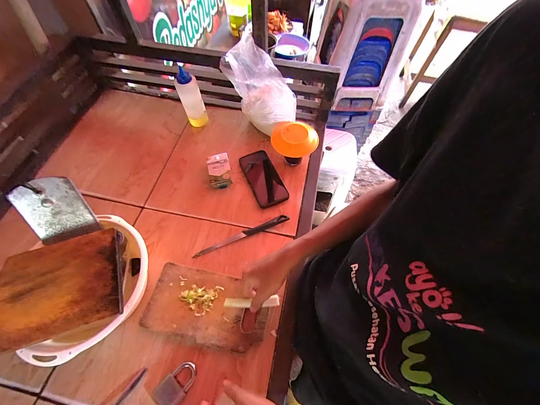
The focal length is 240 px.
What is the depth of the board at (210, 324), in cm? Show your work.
Edge pixels: (151, 295), (266, 324)
True span across the line of sight ≈ 24.6 cm
Apparent span = √((266 - 151)² + (324 - 295)²) = 119 px
Depth = focal length · true span / apparent span = 240 · 24.6 / 119 = 49.6 cm
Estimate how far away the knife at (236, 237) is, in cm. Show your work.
Edge pixels: (192, 257), (288, 217)
True span across the line of sight ≈ 25.1 cm
Apparent span = √((288 - 192)² + (257 - 217)²) = 104 px
Depth = focal length · true span / apparent span = 240 · 25.1 / 104 = 57.9 cm
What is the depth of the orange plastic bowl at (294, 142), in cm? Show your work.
Edge pixels: (270, 139), (319, 139)
True span across the line of sight ≈ 12.5 cm
Apparent span = 319 - 270 = 49 px
Depth = focal length · true span / apparent span = 240 · 12.5 / 49 = 61.2 cm
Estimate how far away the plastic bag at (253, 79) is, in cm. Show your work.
Edge pixels: (242, 34), (295, 120)
True span across the line of sight ≈ 28.1 cm
Apparent span = √((295 - 242)² + (120 - 34)²) = 101 px
Depth = focal length · true span / apparent span = 240 · 28.1 / 101 = 66.8 cm
